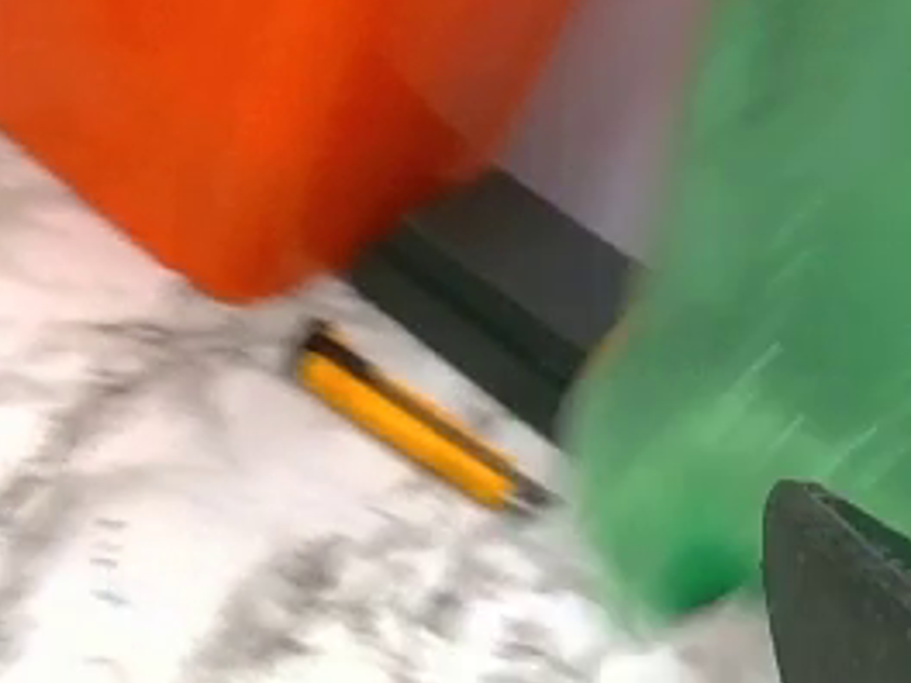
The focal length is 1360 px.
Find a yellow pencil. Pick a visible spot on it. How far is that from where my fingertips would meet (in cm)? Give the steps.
Where the fingertips would meet: at (357, 512), depth ≈ 14.9 cm
Yellow pencil: at (408, 426), depth ≈ 62.2 cm
Ahead = object depth - fingertip depth = 62.2 - 14.9 = 47.3 cm
Right of the fingertips ≈ 0.2 cm
Down from the fingertips ≈ 2.0 cm
Distance = √(ahead² + right² + down²) = √(47.3² + 0.2² + 2.0²) = 47.3 cm
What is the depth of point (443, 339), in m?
0.689
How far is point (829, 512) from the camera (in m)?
0.132
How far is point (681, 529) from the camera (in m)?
0.178
